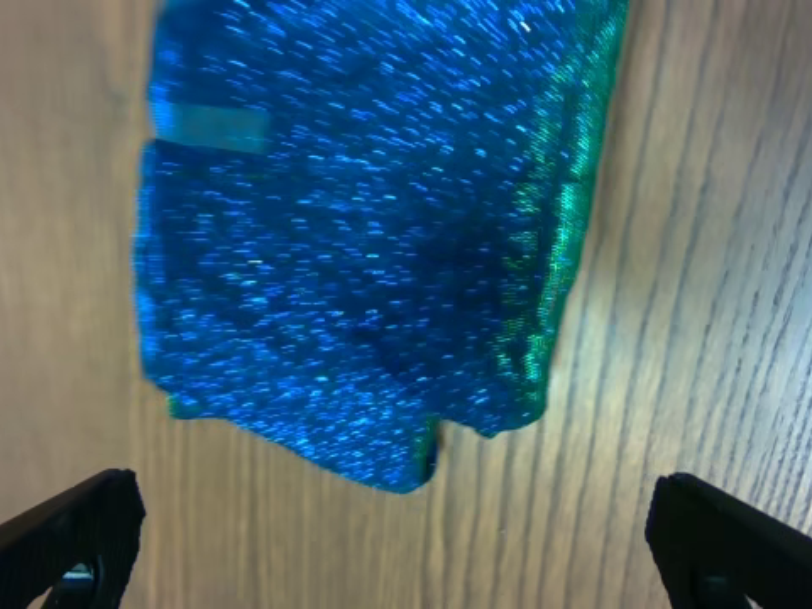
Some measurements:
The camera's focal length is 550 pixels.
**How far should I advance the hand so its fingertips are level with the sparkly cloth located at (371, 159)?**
5.0 in

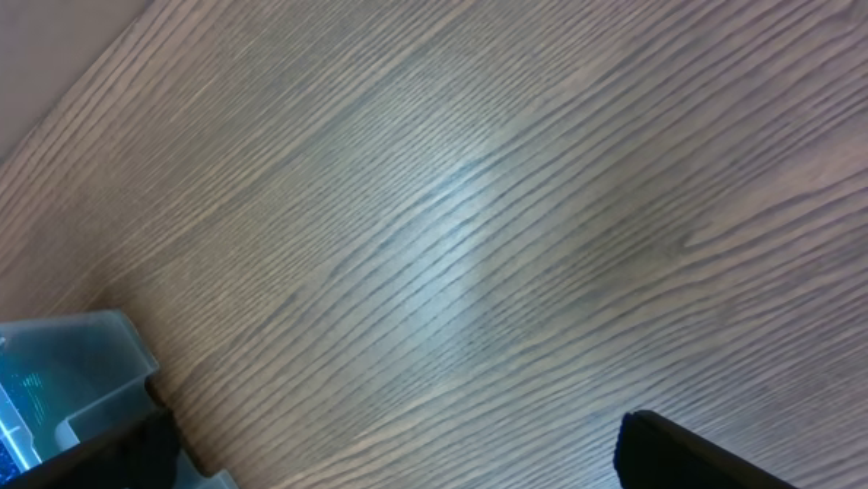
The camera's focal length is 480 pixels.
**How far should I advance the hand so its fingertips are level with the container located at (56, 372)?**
7.6 in

